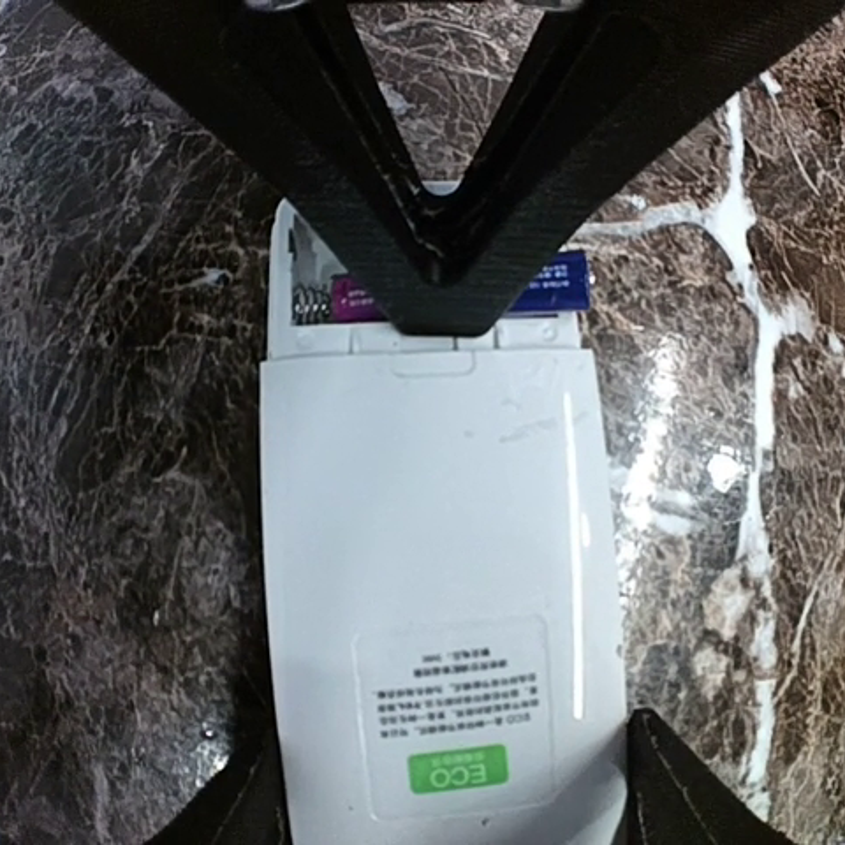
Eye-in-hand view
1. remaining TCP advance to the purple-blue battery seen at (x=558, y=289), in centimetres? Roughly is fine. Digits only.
3
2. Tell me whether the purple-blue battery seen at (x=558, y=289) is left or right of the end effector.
right
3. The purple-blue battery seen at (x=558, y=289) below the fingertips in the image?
no
